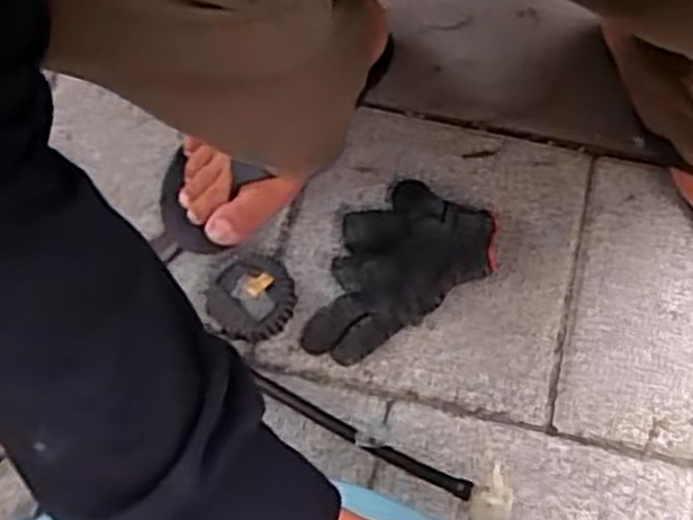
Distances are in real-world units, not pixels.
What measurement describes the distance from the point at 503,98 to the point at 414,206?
0.151m

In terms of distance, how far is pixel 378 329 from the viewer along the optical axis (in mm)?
650

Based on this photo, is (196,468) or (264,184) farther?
(264,184)

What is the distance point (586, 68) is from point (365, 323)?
316 millimetres

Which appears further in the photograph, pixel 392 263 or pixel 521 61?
pixel 521 61

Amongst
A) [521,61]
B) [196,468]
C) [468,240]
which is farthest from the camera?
[521,61]

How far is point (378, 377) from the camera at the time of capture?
64.5cm

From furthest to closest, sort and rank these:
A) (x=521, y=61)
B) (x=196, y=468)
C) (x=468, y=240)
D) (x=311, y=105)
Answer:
(x=521, y=61), (x=468, y=240), (x=311, y=105), (x=196, y=468)

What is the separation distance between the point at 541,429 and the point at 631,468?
0.075 meters

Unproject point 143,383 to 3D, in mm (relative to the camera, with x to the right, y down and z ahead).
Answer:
(-79, 48, 315)

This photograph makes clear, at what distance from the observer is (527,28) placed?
0.732 meters

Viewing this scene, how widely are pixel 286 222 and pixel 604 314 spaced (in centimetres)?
28.1

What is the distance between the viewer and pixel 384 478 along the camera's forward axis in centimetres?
62.2

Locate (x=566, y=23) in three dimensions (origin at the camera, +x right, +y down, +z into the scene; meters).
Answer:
(0.204, -0.219, 0.728)

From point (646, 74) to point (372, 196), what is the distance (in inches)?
9.66

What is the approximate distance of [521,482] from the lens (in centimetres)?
61.0

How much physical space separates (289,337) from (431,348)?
0.384 feet

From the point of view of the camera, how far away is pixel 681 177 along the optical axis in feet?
2.125

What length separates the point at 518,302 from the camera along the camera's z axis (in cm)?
65.4

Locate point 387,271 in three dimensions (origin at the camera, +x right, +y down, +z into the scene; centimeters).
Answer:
(3.4, 1.0, 65.1)

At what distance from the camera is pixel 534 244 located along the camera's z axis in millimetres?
670

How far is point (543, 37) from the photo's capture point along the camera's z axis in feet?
2.396

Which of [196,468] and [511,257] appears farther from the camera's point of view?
[511,257]
